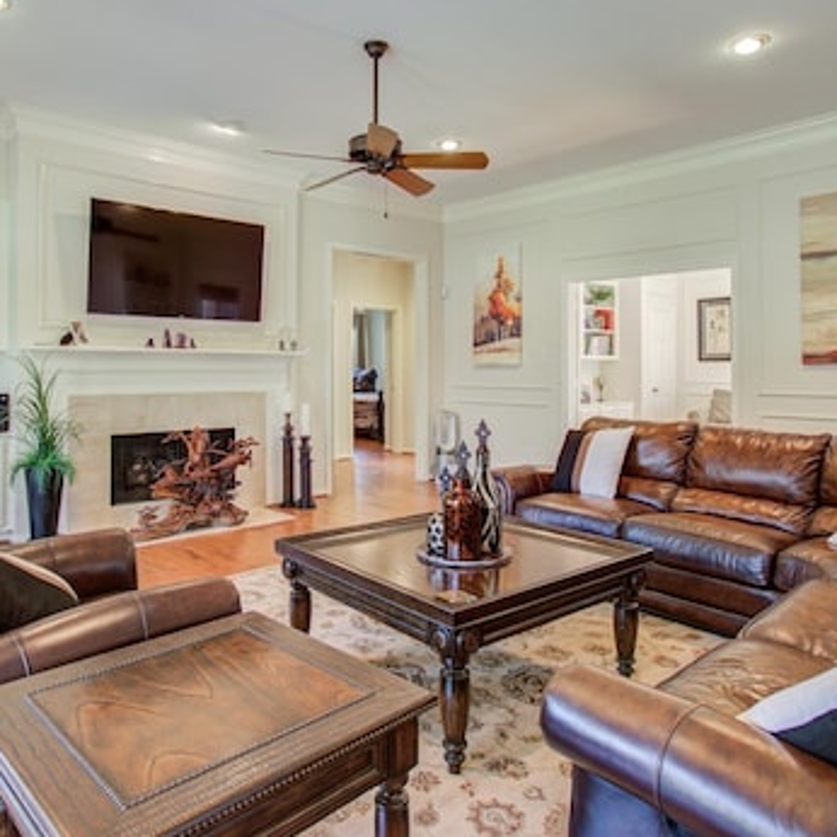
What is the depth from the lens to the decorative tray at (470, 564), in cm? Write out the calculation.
Edge pixels: (418, 560), (512, 559)
Real size parallel to the image plane ≈ 35.4 cm
Size in pixels = √((512 − 418)² + (560 − 559)²) = 94 px
Focal length ≈ 690 px
Depth = focal length × real size ÷ size in pixels = 690 × 35.4 ÷ 94 = 259.9 cm
